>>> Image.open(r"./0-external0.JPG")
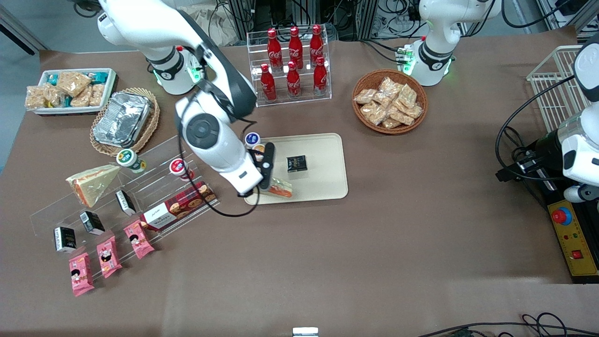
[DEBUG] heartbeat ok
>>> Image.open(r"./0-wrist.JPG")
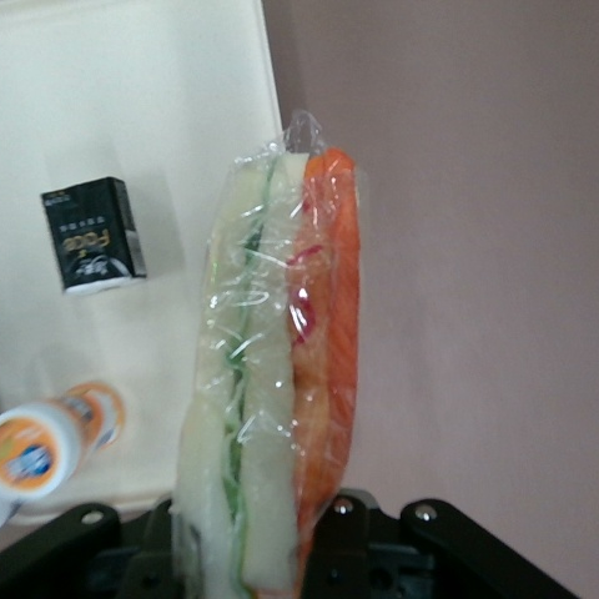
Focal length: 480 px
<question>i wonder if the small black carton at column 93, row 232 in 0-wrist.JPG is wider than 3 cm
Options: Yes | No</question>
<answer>Yes</answer>
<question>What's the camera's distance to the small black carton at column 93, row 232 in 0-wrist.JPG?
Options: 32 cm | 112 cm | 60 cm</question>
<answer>32 cm</answer>
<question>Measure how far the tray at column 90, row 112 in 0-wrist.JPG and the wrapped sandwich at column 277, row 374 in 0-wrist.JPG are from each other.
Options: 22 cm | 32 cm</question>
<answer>32 cm</answer>
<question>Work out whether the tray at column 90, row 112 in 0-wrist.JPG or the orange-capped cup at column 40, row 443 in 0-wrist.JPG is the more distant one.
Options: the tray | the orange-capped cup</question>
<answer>the tray</answer>
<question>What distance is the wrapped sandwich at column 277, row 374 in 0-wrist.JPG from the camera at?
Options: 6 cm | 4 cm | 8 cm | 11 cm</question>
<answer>11 cm</answer>
